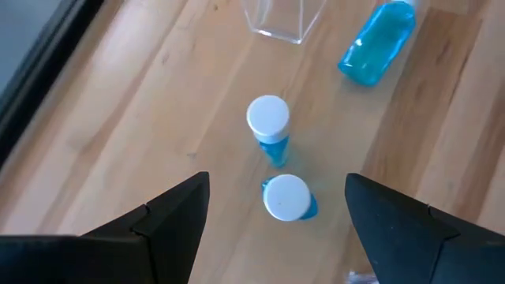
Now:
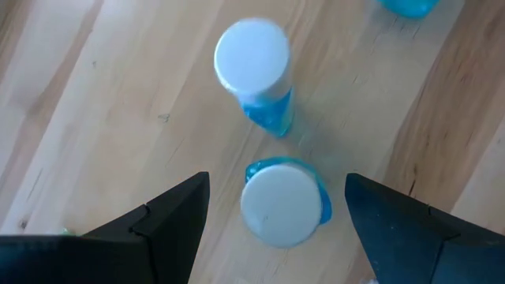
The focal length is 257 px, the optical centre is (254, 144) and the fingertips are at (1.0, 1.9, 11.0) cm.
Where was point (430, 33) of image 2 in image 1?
[380, 95]
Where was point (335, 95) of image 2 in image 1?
[318, 136]
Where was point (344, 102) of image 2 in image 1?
[325, 141]
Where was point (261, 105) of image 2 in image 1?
[272, 142]
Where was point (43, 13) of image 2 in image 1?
[100, 79]
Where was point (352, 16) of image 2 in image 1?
[327, 84]
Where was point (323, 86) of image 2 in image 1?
[310, 130]
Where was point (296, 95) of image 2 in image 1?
[291, 136]
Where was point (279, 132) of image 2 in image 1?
[280, 162]
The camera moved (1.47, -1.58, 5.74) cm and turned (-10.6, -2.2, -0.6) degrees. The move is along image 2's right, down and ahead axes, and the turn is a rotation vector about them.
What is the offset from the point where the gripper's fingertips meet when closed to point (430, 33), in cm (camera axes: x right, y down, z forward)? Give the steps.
In image 1: (380, 95)
Lens distortion: small
Corrected for the turn = (380, 95) rotated by (10.6, 2.2, 0.6) degrees = (401, 43)
Shift in x = 401 - 430 = -29 px
Pixels from centre = 401 - 254 = 147 px
Depth = (focal length × move right - pixels from centre × move ahead) / shift = (257 × 1.47 - 147 × 5.74) / (-29) = (377.79 - 843.78) / (-29) = -465.99 / (-29) = 16.1 cm
Right of the camera ≈ 11.2 cm
Down from the camera ≈ -7.1 cm
From the fingertips = (right, down, depth) - fingertips = (11.2, -7.1, 16.1) - (1.0, 1.9, 11.0) = (10.2, -9.0, 5.1) cm
Between the fingers? no
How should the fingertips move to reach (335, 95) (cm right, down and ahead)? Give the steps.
In image 1: (318, 136)
Lens distortion: small
Corrected for the turn = (318, 136) rotated by (10.6, 2.2, 0.6) degrees = (331, 88)
Shift in y = 88 - 95 = -7 px, too small to triangulate
Depth by eye ≈ 16.0 cm
Right of the camera = (x - centre x) × depth / focal length = (335 - 254) × 16.0 / 257 = 5.0 cm
Down from the camera = (y - centre y) × depth / focal length = (95 - 144) × 16.0 / 257 = -3.1 cm
From the fingertips = (right, down, depth) - fingertips = (5.0, -3.1, 16.0) - (1.0, 1.9, 11.0) = (4.0, -5.0, 5.0) cm
Between the fingers? no
